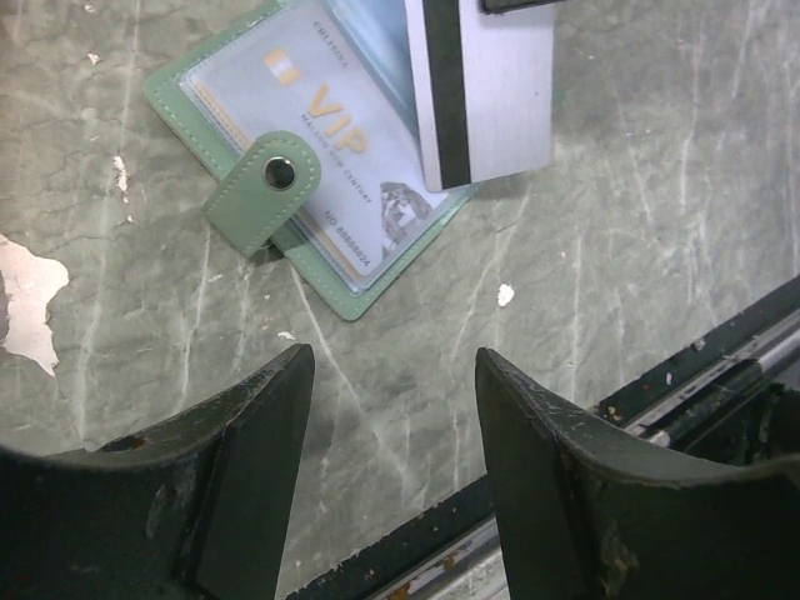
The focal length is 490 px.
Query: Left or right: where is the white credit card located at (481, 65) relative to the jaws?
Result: Right
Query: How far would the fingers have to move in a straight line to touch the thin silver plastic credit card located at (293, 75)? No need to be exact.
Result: 11 centimeters
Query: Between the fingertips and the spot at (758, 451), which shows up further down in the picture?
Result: The spot at (758, 451)
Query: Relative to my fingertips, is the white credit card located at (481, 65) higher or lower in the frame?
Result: Higher
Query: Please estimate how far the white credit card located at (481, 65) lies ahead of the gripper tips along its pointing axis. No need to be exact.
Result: 10 centimeters
